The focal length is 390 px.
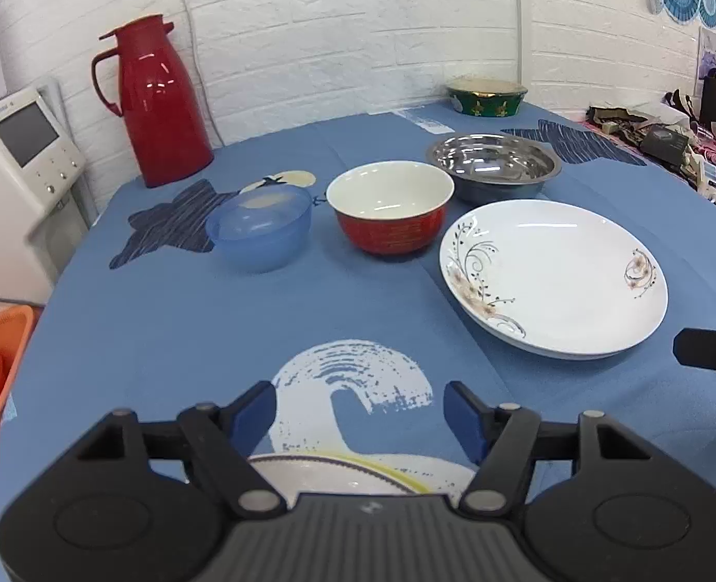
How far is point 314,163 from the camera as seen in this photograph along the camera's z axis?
52.1 centimetres

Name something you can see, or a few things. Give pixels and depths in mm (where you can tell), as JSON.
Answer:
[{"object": "stainless steel bowl", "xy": [494, 162], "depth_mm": 403}, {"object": "translucent blue plastic bowl", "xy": [258, 229]}, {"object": "red thermos jug", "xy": [155, 100], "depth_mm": 500}]

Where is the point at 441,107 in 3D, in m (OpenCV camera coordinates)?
(0.164, -0.368, 0.699)

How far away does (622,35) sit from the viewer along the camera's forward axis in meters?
0.676

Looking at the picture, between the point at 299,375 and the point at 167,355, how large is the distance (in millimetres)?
114

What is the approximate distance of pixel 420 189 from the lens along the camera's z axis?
0.347m

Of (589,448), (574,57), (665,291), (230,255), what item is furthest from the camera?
(574,57)

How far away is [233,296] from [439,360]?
17.9 cm

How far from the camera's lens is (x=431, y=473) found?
7.29 inches

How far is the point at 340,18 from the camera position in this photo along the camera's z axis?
0.583 meters

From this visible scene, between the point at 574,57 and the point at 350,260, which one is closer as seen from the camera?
the point at 350,260

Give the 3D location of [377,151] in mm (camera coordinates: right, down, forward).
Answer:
(27, -198, 526)

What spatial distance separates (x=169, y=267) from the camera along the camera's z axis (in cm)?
36.6

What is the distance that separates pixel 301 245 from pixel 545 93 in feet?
2.562

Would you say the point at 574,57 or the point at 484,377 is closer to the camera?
the point at 484,377

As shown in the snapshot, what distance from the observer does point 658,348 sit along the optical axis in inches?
8.39

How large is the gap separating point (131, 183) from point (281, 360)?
1.945 feet

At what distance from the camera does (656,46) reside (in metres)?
0.702
